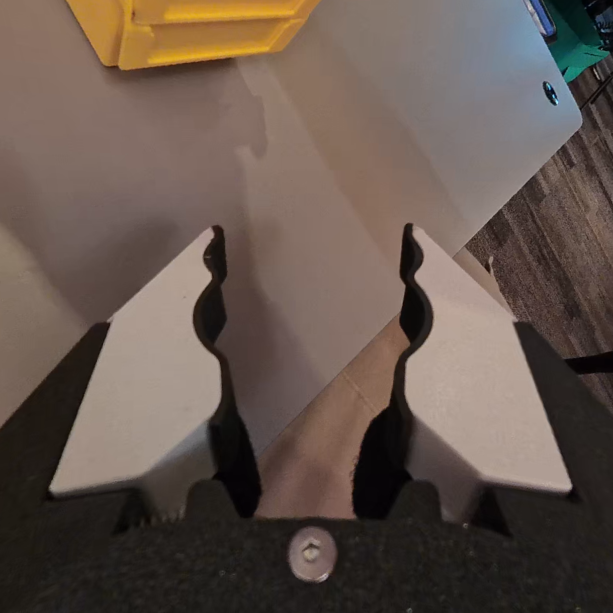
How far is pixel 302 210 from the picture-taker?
0.782ft

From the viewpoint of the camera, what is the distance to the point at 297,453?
0.711 ft

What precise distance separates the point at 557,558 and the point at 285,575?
0.116 ft

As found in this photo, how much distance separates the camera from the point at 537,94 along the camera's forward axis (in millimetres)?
473

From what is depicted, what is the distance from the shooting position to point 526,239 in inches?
65.43

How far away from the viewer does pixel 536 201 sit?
1786mm

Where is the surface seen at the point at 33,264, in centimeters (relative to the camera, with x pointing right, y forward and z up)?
(-10.6, 16.0, 1.8)

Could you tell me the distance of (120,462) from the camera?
0.220ft

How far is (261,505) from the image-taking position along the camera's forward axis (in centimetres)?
20.1

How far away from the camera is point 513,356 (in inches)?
3.29

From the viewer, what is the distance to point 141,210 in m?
0.186

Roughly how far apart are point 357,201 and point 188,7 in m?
0.146

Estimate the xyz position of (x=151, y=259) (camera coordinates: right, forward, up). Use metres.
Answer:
(-0.070, 0.185, 0.023)

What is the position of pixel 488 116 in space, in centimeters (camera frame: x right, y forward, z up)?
(18.5, 39.0, 19.5)
